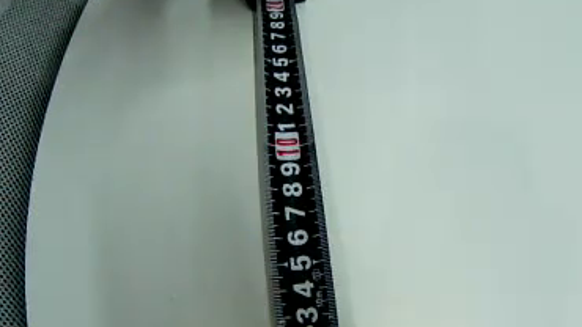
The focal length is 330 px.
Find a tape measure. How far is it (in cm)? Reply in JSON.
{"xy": [299, 263], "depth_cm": 12.4}
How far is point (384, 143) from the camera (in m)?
0.15
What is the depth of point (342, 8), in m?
0.18
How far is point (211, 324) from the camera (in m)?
0.13
